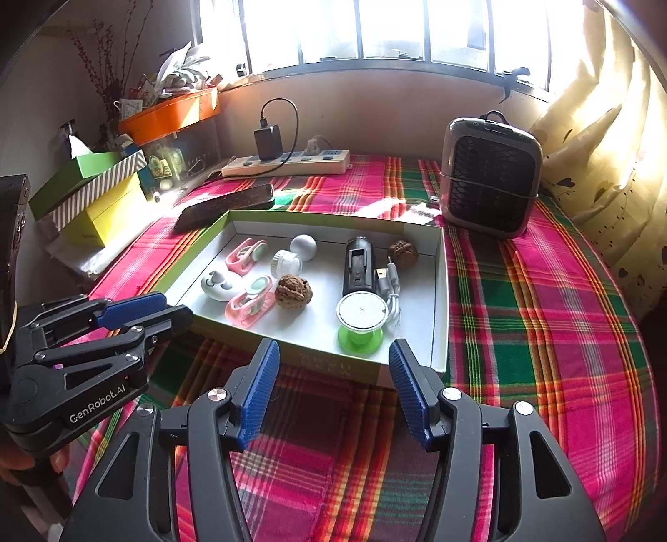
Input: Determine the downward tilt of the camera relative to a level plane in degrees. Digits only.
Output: 42
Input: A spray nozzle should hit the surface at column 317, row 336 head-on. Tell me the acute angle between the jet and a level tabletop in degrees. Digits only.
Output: 90
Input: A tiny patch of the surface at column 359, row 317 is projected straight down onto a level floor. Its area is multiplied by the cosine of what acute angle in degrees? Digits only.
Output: 3
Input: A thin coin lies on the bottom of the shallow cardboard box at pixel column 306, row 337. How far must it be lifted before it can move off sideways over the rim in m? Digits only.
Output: 0.034
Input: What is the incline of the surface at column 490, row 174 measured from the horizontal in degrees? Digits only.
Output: 84
